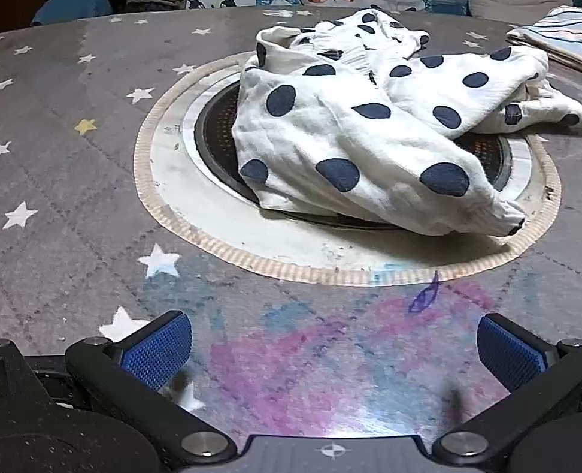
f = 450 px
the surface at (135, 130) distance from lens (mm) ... 295
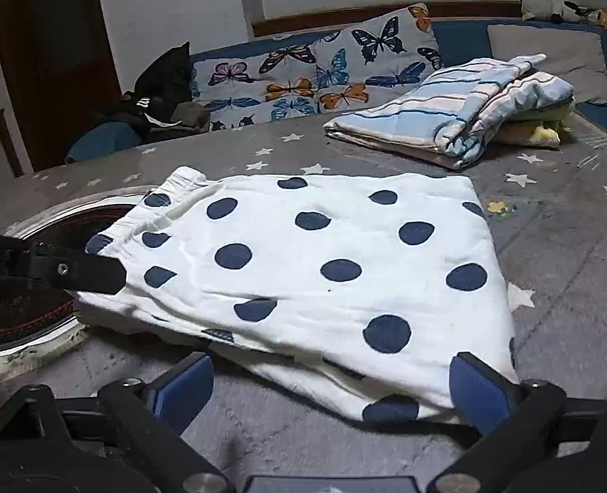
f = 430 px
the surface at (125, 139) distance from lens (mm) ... 1550
